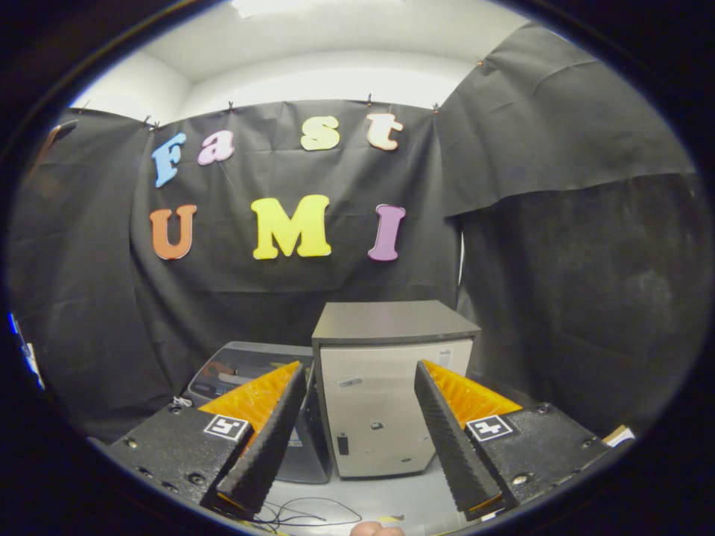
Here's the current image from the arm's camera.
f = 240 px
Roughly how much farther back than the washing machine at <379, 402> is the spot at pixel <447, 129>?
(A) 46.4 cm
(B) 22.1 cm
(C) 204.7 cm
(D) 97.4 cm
(A)
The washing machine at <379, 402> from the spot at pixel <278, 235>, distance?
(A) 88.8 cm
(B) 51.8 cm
(A)
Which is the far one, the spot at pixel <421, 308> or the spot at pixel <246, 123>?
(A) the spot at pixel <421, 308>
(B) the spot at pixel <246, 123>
(B)
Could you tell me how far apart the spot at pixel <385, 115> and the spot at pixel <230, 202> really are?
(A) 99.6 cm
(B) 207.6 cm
(A)
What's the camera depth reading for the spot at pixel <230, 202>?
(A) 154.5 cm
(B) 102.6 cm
(B)
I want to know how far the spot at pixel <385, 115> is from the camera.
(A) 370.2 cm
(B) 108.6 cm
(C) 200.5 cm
(B)
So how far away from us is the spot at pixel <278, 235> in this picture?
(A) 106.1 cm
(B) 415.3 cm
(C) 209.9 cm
(A)
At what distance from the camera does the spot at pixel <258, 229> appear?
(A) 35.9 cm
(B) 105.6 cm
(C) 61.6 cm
(B)
